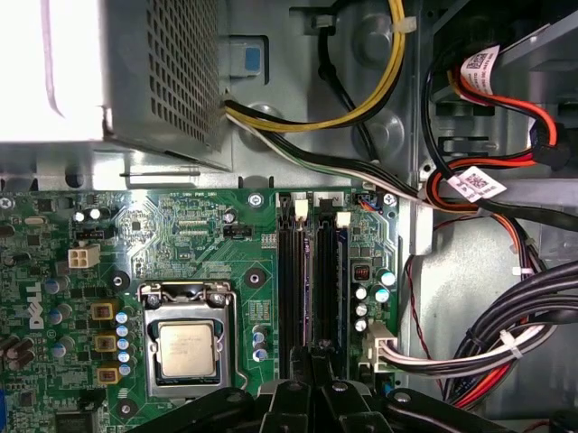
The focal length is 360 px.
the green board depth (mm): 197
the processor socket grasp width (mm): 31
viewer distance to the processor socket (mm): 196
